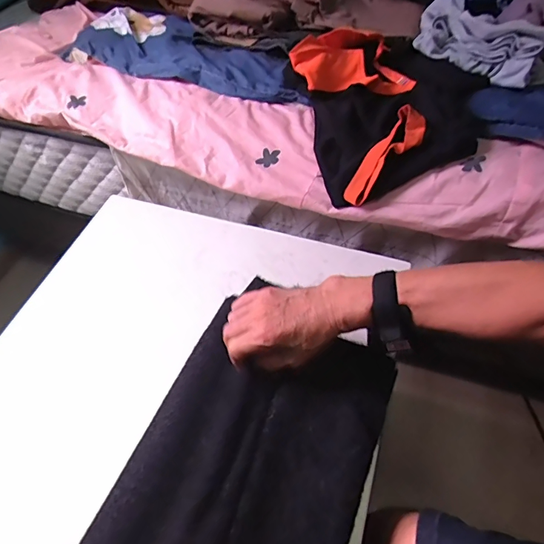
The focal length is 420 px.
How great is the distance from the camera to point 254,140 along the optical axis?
2.078 ft

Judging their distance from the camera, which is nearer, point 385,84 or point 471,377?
point 385,84

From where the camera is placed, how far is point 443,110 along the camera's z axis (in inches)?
23.24

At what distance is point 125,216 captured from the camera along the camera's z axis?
0.667 metres

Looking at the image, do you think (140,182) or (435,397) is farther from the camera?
(435,397)

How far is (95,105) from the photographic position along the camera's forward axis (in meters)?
0.692

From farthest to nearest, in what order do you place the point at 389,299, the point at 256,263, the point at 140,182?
the point at 140,182 > the point at 256,263 > the point at 389,299

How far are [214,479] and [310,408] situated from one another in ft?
0.403

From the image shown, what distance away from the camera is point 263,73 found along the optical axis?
27.58 inches

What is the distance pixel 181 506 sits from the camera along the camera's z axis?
403 mm

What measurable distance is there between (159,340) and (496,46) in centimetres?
65.2

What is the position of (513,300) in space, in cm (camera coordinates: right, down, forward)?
(20.2, 2.4, 35.4)

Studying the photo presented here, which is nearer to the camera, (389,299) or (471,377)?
(389,299)

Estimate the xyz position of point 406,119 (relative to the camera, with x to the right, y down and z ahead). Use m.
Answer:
(0.179, -0.202, 0.562)

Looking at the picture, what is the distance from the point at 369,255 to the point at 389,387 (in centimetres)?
19.7

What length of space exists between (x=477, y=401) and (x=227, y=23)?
89.3 cm

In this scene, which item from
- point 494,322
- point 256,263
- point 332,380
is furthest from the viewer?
point 256,263

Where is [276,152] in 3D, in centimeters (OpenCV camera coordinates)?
(0.7, -17.4, 62.0)

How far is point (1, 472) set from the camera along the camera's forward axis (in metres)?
0.483

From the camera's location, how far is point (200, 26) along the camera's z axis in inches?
31.59

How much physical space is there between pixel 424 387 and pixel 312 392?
52.7 centimetres

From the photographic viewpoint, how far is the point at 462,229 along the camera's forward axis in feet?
1.805

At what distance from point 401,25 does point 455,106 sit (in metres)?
0.285
